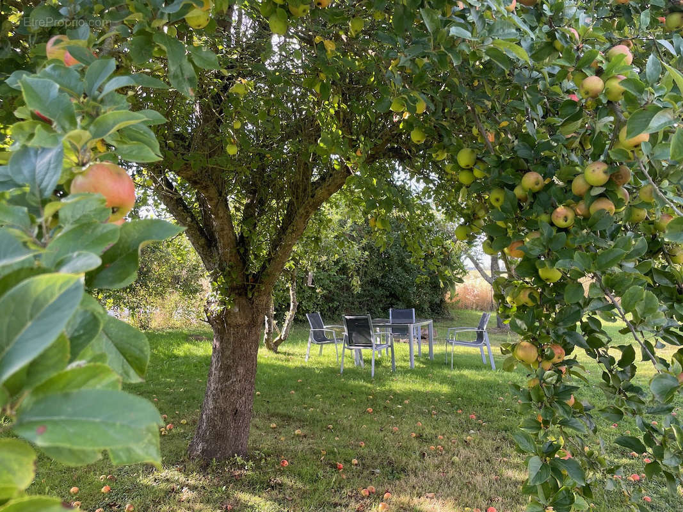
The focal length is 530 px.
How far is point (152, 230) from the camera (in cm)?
139.4
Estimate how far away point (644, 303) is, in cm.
176.0
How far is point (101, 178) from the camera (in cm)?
145.7
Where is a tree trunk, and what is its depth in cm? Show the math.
Location: (230, 381)
Endpoints: (215, 458), (245, 297)
Span in the image = sqrt((245 - 215)**2 + (458 - 297)**2) = 164 px
Real span ~ 117.1 cm
Depth = focal length * real span / span in the image = 530 * 117.1 / 164 = 378.4 cm
